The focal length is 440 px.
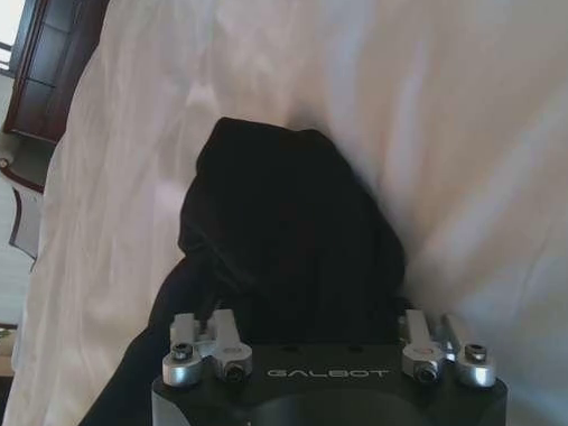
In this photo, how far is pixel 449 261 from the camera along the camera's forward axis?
154mm

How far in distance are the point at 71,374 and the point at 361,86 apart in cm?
47.5

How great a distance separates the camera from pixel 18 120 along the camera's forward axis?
9.425 ft

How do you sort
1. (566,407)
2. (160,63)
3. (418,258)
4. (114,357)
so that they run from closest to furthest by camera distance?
(566,407), (418,258), (114,357), (160,63)

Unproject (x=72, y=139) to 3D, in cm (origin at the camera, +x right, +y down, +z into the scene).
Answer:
(-52.8, -18.3, 109.7)

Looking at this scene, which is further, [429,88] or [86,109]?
[86,109]

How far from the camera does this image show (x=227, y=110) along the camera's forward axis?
34.4 cm

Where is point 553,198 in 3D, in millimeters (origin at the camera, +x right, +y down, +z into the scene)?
(79, -4, 127)

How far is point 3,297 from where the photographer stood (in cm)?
403.7

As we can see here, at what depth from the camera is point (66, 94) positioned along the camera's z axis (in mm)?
2886

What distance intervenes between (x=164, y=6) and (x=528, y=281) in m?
0.625

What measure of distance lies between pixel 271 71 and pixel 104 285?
332mm

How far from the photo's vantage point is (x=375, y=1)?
0.685 feet

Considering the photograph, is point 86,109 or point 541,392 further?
point 86,109

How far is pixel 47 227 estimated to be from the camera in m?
1.232

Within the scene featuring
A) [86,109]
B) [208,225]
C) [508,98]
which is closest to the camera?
[508,98]

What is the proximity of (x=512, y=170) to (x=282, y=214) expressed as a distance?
0.106 meters

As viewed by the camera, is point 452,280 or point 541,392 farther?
point 452,280

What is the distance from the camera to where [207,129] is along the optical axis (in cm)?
36.9

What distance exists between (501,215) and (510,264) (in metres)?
0.016

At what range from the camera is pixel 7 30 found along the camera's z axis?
2973mm

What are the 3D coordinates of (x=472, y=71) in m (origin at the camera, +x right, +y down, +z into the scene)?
(0.068, -0.051, 0.156)

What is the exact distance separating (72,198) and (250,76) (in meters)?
0.699
